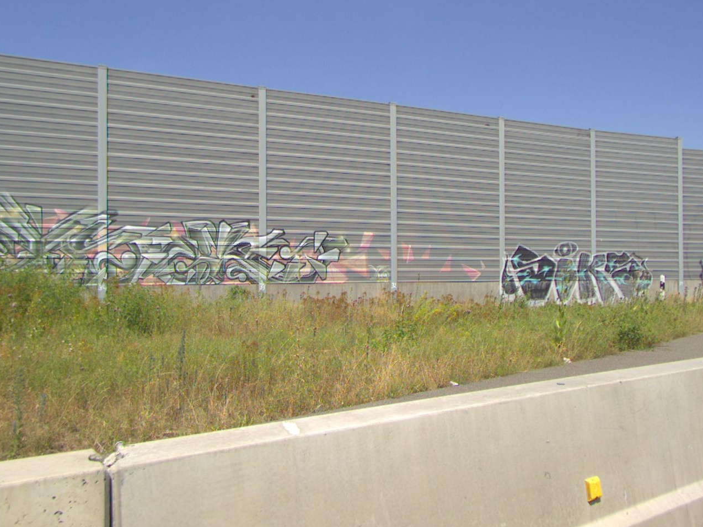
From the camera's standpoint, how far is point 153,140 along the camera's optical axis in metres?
12.7

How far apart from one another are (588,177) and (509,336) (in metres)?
12.7

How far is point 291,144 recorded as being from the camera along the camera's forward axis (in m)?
14.5

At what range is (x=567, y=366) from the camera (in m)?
8.58

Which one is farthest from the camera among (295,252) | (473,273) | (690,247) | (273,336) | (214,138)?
(690,247)

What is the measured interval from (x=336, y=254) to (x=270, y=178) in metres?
2.75

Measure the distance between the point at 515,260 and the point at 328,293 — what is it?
325 inches

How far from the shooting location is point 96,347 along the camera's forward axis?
20.5ft

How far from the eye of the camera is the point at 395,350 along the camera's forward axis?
8.43m

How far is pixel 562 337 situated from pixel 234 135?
8.80 metres

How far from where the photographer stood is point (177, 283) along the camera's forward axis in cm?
1305

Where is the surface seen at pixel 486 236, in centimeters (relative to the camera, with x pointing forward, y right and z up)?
(1764, 417, 81)

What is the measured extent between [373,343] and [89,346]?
4.45 metres

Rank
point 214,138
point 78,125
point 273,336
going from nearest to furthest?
point 273,336 < point 78,125 < point 214,138

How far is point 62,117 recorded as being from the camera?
11.8 m

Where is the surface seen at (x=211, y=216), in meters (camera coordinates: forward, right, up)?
(13.45, -3.57, 1.13)

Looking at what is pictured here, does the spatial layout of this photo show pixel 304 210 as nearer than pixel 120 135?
No

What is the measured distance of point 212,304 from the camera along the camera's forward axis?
10809 mm

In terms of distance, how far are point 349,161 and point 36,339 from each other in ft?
33.8

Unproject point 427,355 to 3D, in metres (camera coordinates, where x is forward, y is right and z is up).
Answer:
(7.92, 1.05, -1.25)

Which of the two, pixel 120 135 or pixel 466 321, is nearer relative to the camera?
pixel 466 321

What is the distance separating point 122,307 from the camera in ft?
29.8

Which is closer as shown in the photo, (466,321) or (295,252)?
(466,321)
